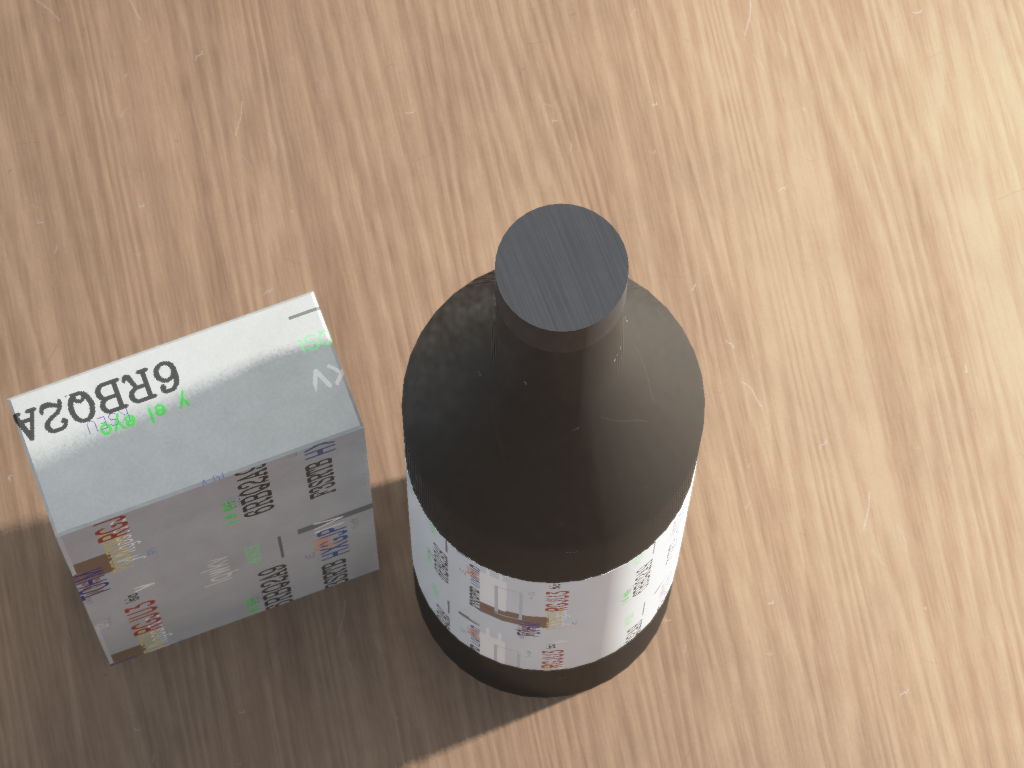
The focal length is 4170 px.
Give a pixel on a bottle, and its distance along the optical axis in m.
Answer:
(549, 460), 1.004 m

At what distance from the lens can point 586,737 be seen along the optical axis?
3.966ft

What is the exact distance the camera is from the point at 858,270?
1247mm

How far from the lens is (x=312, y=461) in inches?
42.49

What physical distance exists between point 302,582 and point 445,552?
0.12m

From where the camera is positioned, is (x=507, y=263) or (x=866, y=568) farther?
(x=866, y=568)

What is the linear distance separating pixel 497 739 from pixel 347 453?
155 mm

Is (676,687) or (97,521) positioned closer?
(97,521)

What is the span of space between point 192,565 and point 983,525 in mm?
243

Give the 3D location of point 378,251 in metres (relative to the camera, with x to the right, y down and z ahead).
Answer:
(-0.040, -0.040, 1.248)

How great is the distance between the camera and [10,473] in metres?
1.23

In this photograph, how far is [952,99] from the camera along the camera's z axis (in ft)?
4.14

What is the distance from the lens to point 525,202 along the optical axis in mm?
1253

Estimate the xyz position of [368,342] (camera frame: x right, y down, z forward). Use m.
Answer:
(-0.043, -0.012, 1.240)

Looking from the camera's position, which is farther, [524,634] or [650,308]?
[524,634]

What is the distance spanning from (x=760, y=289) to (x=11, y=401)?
272 mm

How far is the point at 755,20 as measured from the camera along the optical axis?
126.9 centimetres

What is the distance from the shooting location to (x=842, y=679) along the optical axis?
121.4cm
